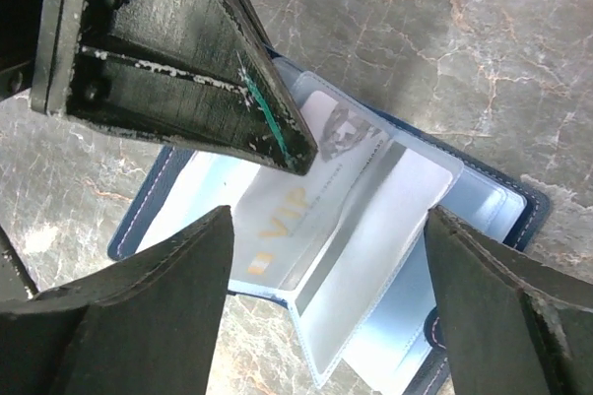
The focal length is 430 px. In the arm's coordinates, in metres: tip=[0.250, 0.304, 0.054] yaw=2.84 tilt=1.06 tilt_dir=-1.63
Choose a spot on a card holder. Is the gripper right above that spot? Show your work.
Card holder: pixel (385, 339)
Where the gripper would land: (338, 213)
Gap right in the image: about 0.009 m
Gap up in the image: about -0.052 m
Image right, in the arm's axes = (cos(yaw), sin(yaw)) = (cos(2.84), sin(2.84)) = (-0.955, 0.297)
Image up, in the arm's axes = (-sin(yaw), cos(yaw)) = (-0.297, -0.955)
Move = gap right * image right + gap up * image up = 0.009 * (-0.955, 0.297) + (-0.052) * (-0.297, -0.955) = (0.007, 0.052) m
Target = tip + move = (0.250, 0.304) + (0.007, 0.052) = (0.257, 0.356) m
Length of the move = sqrt(0.007^2 + 0.052^2) = 0.052 m
Lined up (within 0.02 m)? 0.052 >= 0.02, so no
